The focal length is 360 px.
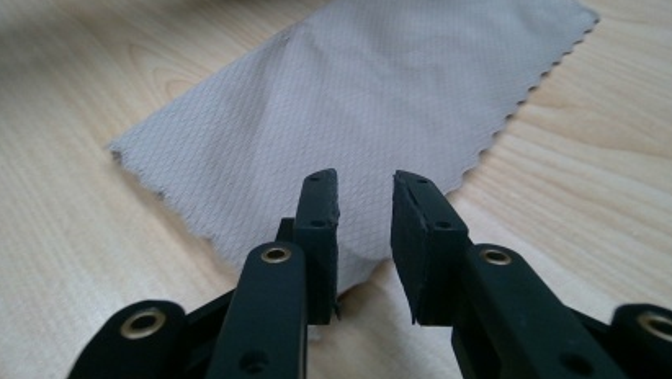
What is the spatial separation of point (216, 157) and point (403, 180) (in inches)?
3.65

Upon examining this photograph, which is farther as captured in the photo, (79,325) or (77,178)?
(77,178)

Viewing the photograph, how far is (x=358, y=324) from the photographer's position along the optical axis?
11.6cm

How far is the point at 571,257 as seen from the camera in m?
0.128

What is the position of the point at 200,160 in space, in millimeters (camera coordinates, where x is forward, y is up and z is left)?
(154, 12, 59)

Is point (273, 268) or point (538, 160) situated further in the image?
point (538, 160)

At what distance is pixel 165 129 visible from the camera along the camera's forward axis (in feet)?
0.528

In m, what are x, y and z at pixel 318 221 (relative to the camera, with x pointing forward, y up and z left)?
(0.075, -0.007, 0.004)

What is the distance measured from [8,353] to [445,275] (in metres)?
0.138

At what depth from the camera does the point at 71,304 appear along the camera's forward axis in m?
0.121

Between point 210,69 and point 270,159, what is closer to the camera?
point 270,159

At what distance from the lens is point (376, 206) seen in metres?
0.140

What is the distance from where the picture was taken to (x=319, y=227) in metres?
0.073

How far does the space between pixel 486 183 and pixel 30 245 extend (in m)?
0.181

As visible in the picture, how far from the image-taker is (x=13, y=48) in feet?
0.675

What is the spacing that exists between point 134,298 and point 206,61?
0.433 feet

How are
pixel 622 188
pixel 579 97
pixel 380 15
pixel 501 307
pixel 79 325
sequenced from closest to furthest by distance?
pixel 501 307 → pixel 79 325 → pixel 622 188 → pixel 579 97 → pixel 380 15

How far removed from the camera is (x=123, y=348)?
2.04 inches

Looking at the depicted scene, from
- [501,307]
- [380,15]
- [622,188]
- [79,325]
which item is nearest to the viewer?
[501,307]

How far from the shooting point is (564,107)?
17.1cm

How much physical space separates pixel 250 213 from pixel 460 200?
0.084 m

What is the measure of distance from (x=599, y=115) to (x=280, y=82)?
155 millimetres

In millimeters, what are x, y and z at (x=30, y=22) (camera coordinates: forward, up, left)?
(222, 105, 192)
